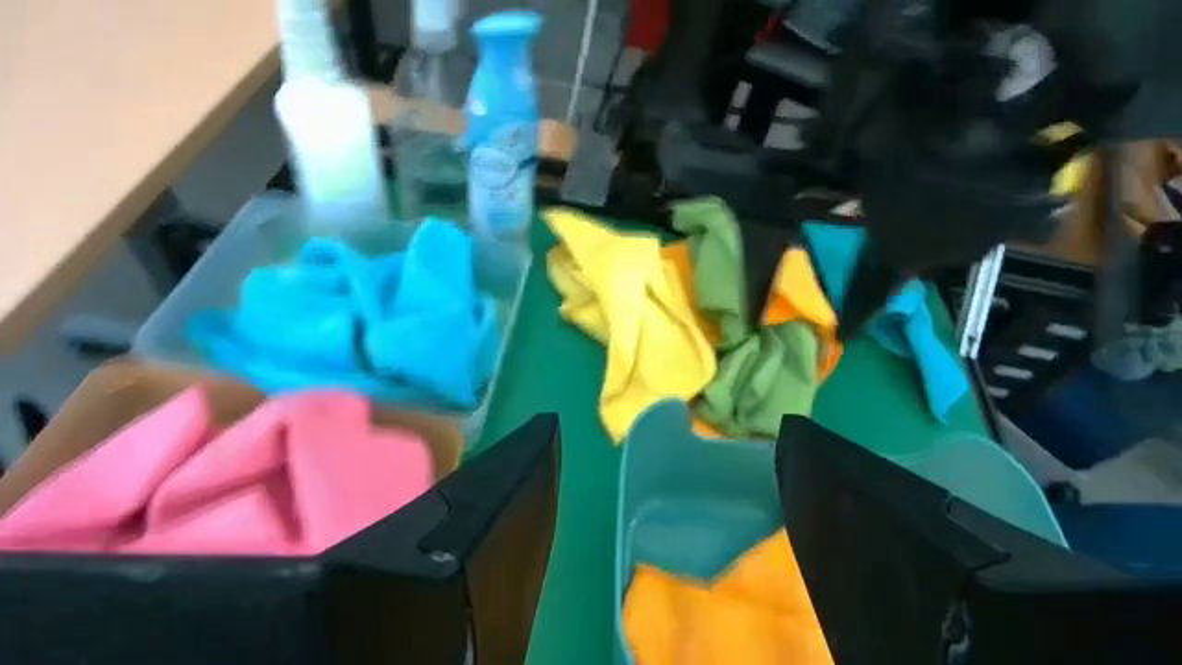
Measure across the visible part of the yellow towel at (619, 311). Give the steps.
Real size ≈ 10.1 cm
Edges: (580, 327), (681, 288)
Size in the image = √((681 - 580)² + (327 - 288)²) = 108 px
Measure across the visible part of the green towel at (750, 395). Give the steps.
Real size ≈ 11.2 cm
Edges: (712, 424), (819, 345)
Size in the image = √((819 - 712)² + (424 - 345)²) = 133 px
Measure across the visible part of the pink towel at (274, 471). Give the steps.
Real size ≈ 22.5 cm
Edges: (60, 469), (431, 474)
Size in the image = √((431 - 60)² + (474 - 469)²) = 371 px
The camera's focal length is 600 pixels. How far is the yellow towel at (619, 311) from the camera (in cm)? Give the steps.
Distance = focal length · real size / size in the image = 600 · 10.1 / 108 = 56.1 cm
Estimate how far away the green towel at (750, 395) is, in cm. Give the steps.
Distance = focal length · real size / size in the image = 600 · 11.2 / 133 = 50.5 cm
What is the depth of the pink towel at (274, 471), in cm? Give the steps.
Distance = focal length · real size / size in the image = 600 · 22.5 / 371 = 36.4 cm
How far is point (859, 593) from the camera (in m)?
0.074
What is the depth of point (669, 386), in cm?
51.2
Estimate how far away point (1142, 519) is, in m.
0.634
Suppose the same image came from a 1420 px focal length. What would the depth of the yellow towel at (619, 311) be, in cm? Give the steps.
Distance = focal length · real size / size in the image = 1420 · 10.1 / 108 = 132.8 cm
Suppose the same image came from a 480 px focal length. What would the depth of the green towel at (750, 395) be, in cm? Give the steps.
Distance = focal length · real size / size in the image = 480 · 11.2 / 133 = 40.4 cm
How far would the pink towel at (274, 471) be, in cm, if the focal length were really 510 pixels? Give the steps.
Distance = focal length · real size / size in the image = 510 · 22.5 / 371 = 30.9 cm
